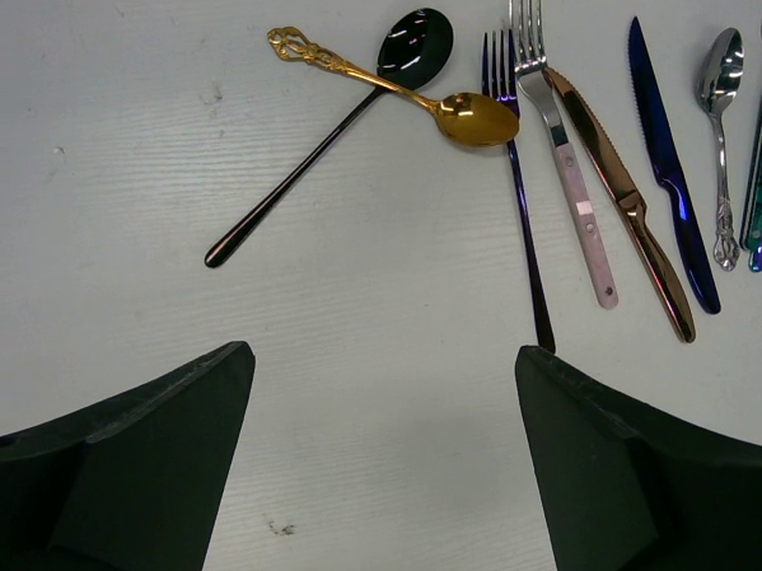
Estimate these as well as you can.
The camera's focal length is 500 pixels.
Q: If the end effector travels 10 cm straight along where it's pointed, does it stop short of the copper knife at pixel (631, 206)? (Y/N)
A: Y
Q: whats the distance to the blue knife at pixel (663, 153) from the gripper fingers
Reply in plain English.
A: Distance from the fingertips to the blue knife at pixel (663, 153): 29.4 cm.
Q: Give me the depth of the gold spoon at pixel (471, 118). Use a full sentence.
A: Along the camera's viewing axis, the gold spoon at pixel (471, 118) is 30.7 cm out.
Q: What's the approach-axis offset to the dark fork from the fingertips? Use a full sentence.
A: Depth-wise, along the approach, the dark fork lies in front of the fingers by 22.8 cm.
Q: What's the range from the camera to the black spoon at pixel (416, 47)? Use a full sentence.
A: The camera sees the black spoon at pixel (416, 47) at a depth of 29.8 cm.
